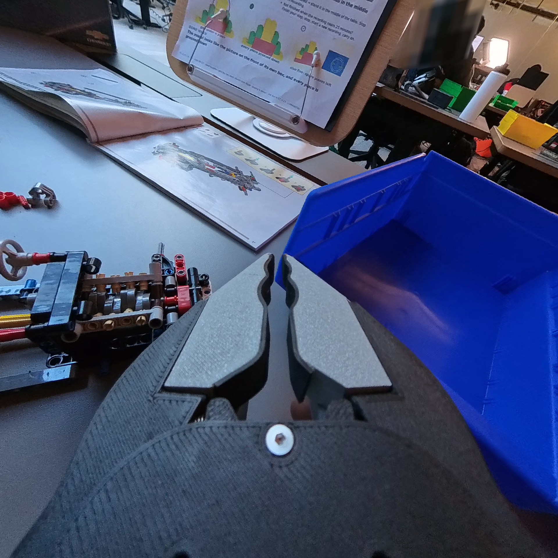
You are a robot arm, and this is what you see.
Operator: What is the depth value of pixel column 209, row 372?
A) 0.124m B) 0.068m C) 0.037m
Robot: B
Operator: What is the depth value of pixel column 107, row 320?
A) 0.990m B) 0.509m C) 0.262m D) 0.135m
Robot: D
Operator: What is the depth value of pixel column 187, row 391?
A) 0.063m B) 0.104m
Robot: A
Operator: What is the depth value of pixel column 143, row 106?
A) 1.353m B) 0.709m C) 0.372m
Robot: C
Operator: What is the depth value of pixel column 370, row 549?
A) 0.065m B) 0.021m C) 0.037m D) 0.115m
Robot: C
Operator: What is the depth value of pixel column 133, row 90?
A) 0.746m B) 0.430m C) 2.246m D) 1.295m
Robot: B
